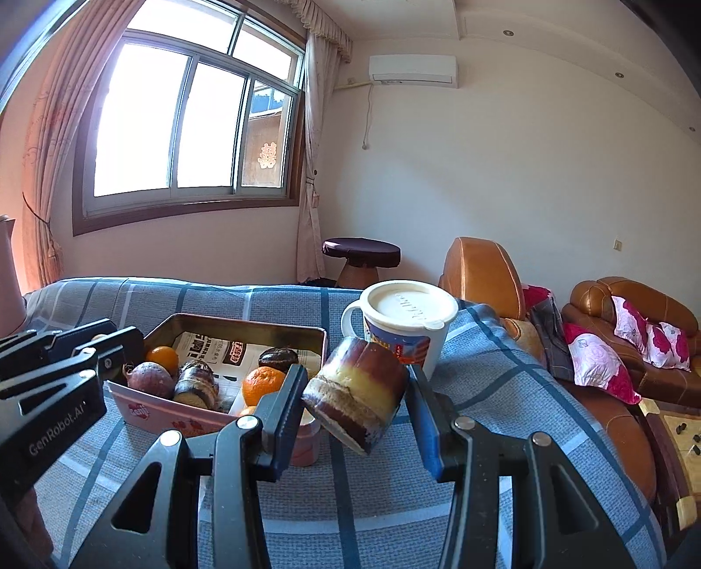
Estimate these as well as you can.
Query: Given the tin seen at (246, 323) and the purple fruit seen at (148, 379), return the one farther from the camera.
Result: tin
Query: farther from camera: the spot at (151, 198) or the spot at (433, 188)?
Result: spot at (433, 188)
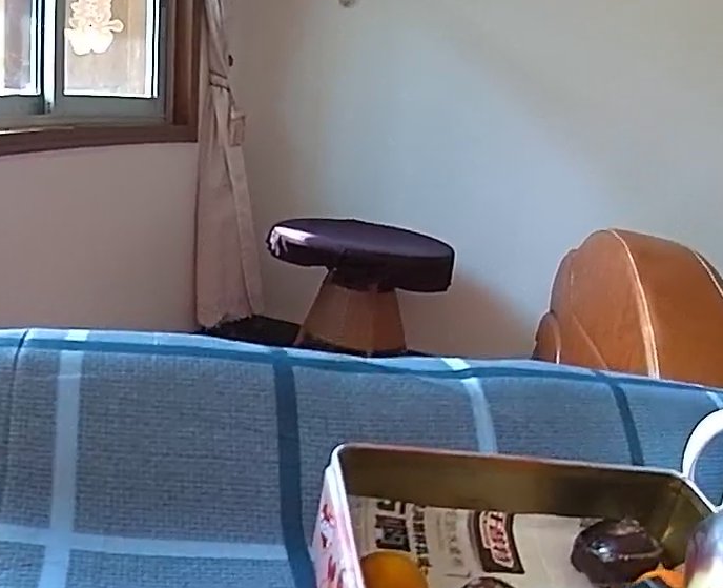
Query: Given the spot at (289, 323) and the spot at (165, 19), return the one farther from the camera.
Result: spot at (289, 323)
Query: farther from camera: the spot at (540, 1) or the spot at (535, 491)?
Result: spot at (540, 1)
